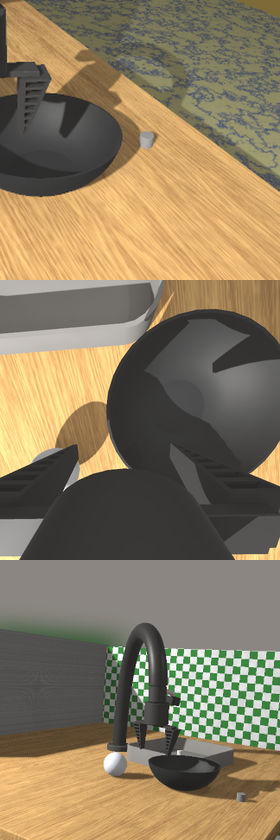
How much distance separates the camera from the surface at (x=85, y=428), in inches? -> 8 inches or so.
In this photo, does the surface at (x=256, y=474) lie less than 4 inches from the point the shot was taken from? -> nope
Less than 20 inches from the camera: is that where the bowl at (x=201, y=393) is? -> yep
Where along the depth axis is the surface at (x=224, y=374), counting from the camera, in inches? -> Around 8 inches.
